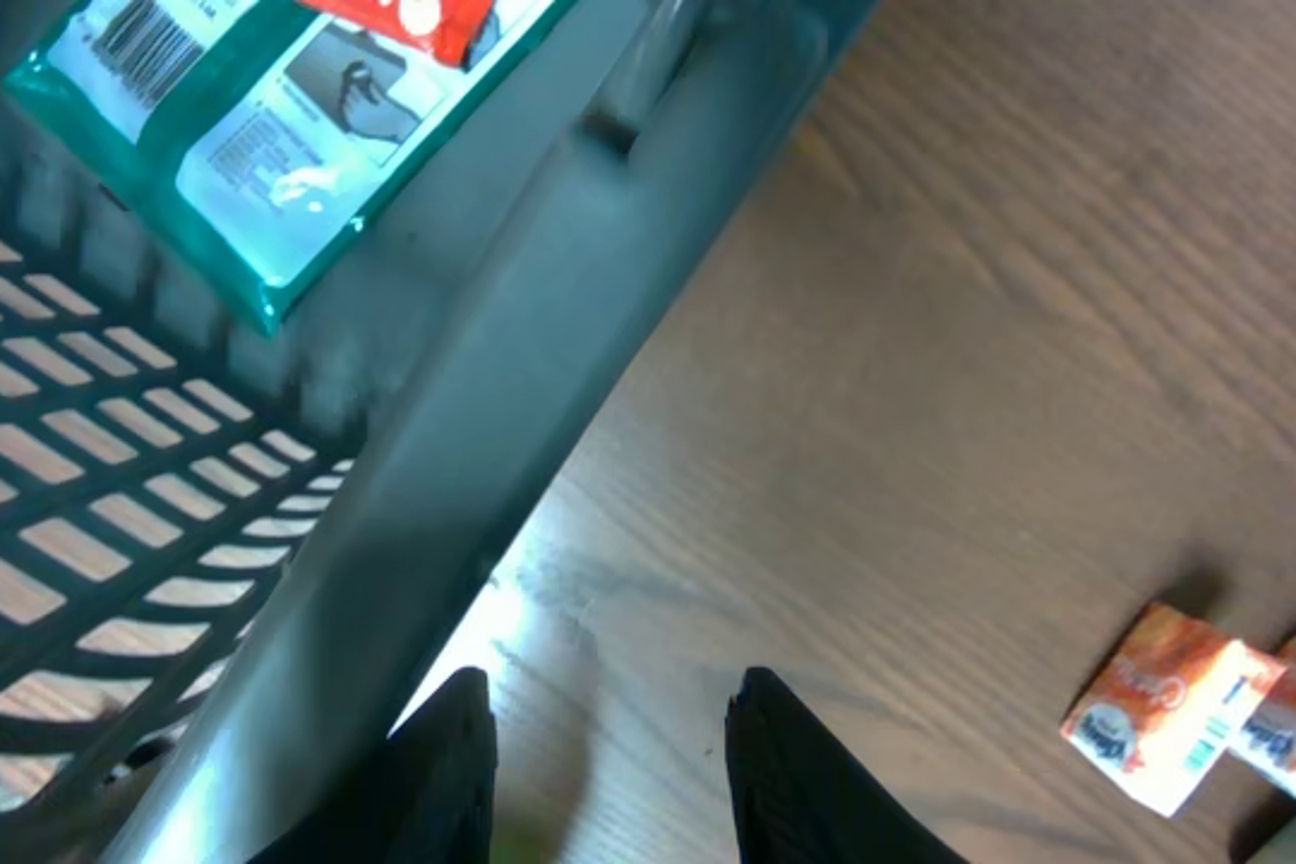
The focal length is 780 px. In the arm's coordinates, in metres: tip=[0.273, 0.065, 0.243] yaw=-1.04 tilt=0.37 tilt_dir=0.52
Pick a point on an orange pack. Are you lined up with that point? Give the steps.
Orange pack: at (1182, 685)
Spot straight below the gripper: (597, 459)
Offset right in the picture: about 0.235 m
Offset up in the picture: about -0.082 m
Picture right, in the arm's axes = (cos(yaw), sin(yaw)) = (cos(-1.04), sin(-1.04)) = (0.506, -0.862)
Picture up, in the arm's axes = (-sin(yaw), cos(yaw)) = (0.862, 0.506)
Move = offset right * picture right + offset up * picture up = 0.235 * (0.506, -0.862) + (-0.082) * (0.862, 0.506) = (0.048, -0.244) m
Target = tip + move = (0.273, 0.065) + (0.048, -0.244) = (0.321, -0.179) m
Distance to move = sqrt(0.048^2 + (-0.244)^2) = 0.249 m
Lined up (within 0.02 m)? 0.249 >= 0.02, so no
